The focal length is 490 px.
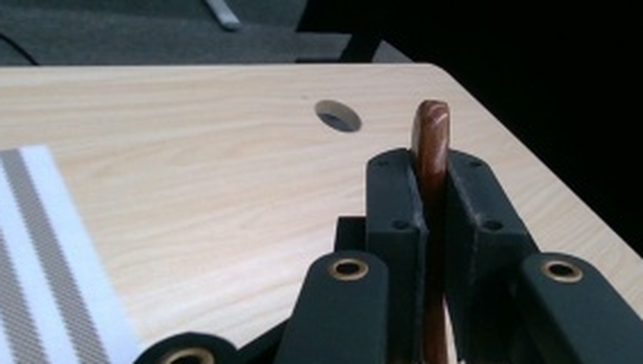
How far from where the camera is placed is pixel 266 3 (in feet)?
7.092

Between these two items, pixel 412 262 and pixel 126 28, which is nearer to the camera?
pixel 412 262

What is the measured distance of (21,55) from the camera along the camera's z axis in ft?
4.538

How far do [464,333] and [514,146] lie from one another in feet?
1.829

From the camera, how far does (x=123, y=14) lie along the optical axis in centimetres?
168.9

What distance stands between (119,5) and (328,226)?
1633 mm

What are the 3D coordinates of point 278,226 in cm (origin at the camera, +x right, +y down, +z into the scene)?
(-2.9, 3.1, 36.0)

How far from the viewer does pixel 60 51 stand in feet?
4.744

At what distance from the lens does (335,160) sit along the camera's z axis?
43.8 centimetres

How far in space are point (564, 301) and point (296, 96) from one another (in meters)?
0.443

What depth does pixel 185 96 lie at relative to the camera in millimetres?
425

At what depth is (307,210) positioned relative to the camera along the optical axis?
1.253ft

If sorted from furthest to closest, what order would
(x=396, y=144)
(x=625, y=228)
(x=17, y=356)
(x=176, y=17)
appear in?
1. (x=176, y=17)
2. (x=625, y=228)
3. (x=396, y=144)
4. (x=17, y=356)

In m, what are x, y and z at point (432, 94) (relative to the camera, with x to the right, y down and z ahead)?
(0.141, -0.110, 0.605)

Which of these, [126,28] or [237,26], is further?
[237,26]

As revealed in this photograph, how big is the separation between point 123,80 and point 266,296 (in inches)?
8.57

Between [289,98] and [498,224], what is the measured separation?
16.37 inches

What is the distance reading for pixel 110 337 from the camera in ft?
0.876

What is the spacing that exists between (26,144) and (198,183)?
10.7 cm

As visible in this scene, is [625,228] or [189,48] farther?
[189,48]

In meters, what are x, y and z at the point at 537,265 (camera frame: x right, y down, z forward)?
(0.031, 0.012, 0.068)

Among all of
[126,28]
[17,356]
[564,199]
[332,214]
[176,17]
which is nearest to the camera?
[17,356]

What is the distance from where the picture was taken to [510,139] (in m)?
0.598
